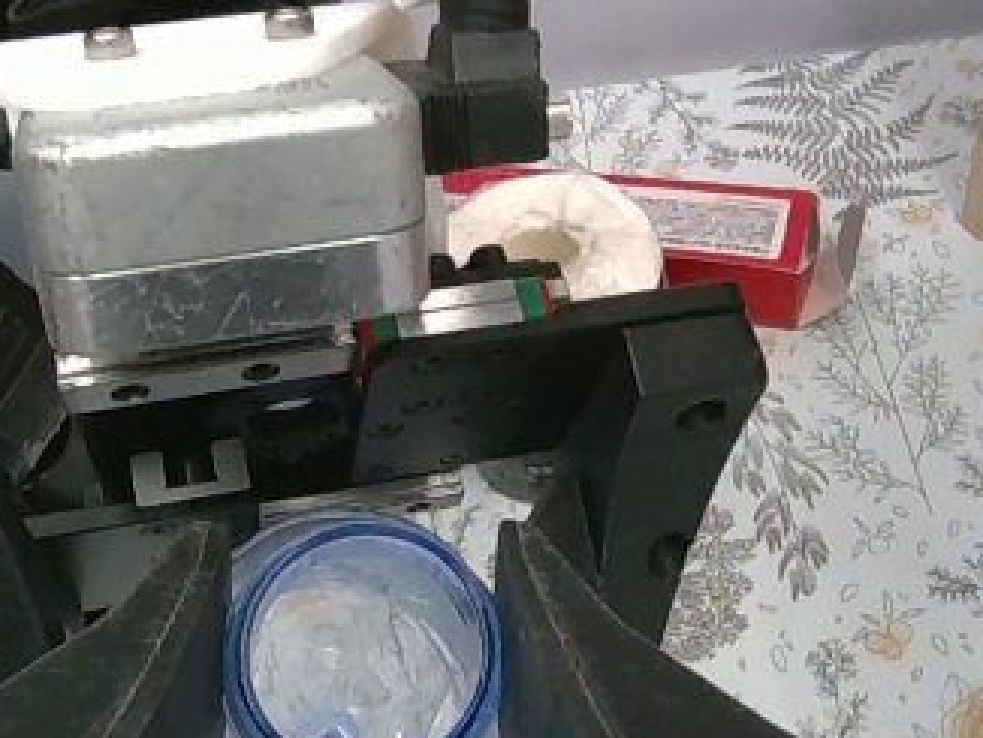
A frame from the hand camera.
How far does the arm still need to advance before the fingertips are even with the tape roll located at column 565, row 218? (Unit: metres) 0.269 metres forward.
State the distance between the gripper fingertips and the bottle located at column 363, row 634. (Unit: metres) The gap is 0.013 metres.
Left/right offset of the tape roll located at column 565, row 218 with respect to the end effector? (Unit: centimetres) Probably 7.2 centimetres to the right.
